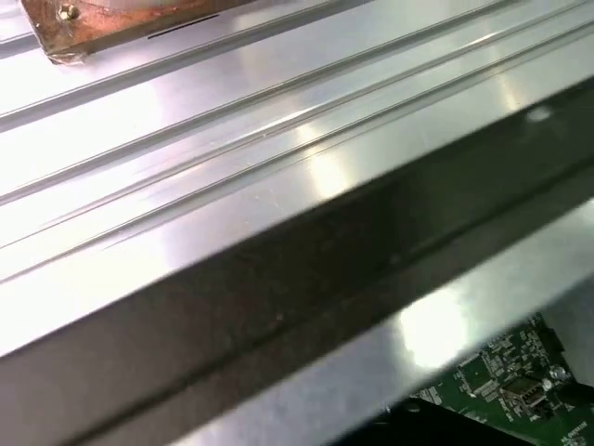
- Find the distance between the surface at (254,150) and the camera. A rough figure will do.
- ~8 inches
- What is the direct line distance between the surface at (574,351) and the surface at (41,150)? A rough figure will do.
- ~13 inches
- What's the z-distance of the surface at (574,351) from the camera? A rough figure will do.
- ~8 inches
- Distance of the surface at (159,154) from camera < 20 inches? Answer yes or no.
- yes
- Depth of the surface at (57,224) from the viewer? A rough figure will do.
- ~7 inches
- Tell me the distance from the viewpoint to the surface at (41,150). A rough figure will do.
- ~8 inches
